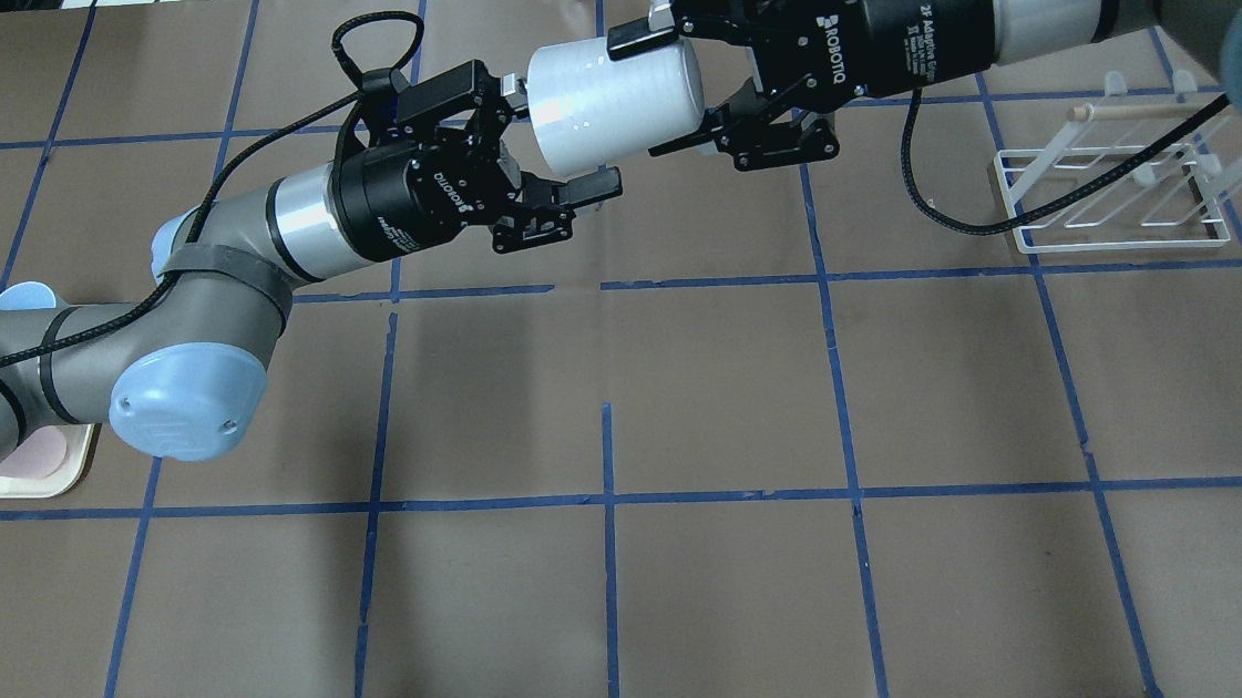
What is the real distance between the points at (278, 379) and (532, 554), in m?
0.346
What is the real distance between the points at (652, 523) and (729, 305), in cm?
25.4
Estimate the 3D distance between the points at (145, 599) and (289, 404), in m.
0.229
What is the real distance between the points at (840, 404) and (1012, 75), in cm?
50.1
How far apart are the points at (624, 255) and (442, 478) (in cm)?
32.1
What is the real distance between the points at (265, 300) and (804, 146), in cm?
34.9
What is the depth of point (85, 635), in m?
0.757
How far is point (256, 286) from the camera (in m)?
0.499
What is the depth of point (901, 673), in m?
0.710
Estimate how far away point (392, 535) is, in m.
0.781
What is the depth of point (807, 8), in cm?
37.9
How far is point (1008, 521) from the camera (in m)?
0.758
